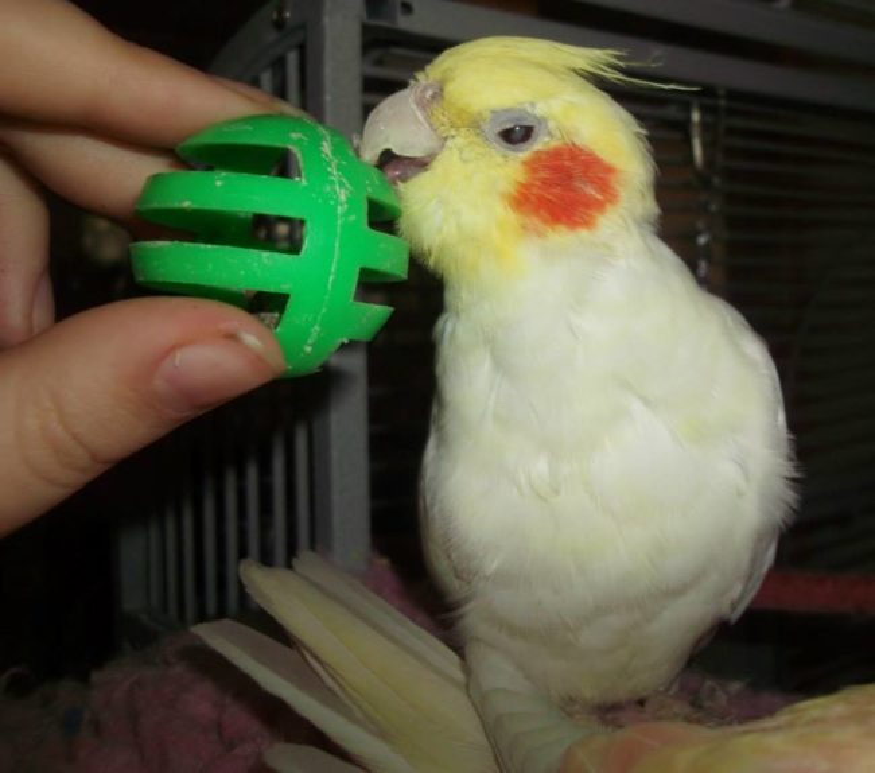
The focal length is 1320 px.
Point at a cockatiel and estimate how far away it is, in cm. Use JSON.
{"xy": [576, 377], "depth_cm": 21.6}
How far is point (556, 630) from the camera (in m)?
0.224
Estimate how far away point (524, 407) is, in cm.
21.8
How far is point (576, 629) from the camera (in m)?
0.224
